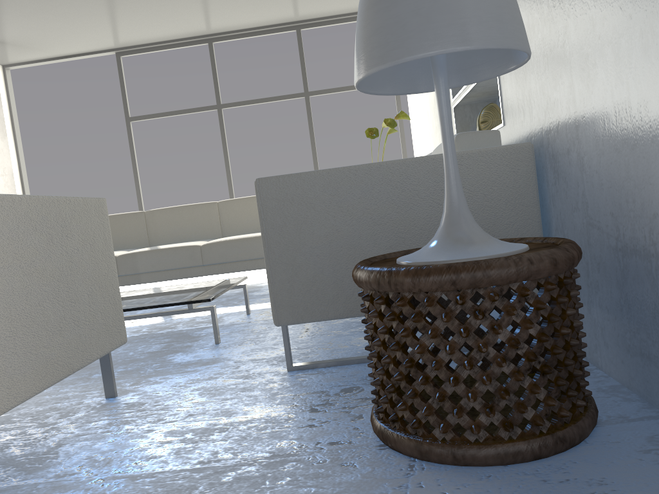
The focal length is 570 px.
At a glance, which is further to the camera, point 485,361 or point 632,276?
point 485,361

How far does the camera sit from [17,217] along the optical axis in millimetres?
1235

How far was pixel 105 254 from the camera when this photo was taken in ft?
5.36

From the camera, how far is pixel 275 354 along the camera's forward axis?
78.3 inches

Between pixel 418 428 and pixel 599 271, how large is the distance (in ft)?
2.00

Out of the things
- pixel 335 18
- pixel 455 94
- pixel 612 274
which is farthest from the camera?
pixel 335 18

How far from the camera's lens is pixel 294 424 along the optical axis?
4.24ft

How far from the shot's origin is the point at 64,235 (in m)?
1.42

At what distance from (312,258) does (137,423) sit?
2.09 feet

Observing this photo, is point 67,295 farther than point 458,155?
No

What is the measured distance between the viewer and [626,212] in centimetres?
115

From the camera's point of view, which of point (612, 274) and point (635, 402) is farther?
point (612, 274)

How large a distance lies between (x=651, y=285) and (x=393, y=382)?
526 millimetres

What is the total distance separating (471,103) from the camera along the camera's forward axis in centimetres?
286

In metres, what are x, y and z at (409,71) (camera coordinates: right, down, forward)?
(0.18, -0.40, 1.30)

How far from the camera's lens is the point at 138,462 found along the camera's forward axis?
1190 mm

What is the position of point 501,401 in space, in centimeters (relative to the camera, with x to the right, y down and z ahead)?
(29, 26, 98)

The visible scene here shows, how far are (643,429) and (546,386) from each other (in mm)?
209

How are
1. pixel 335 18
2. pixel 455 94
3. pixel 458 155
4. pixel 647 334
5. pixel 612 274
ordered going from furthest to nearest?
pixel 335 18 > pixel 455 94 > pixel 458 155 > pixel 612 274 > pixel 647 334

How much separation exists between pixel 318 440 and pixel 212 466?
22 cm

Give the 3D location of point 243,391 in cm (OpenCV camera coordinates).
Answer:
(-24, 40, 160)

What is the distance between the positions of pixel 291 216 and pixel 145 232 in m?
2.98

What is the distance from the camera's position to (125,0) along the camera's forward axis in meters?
4.94
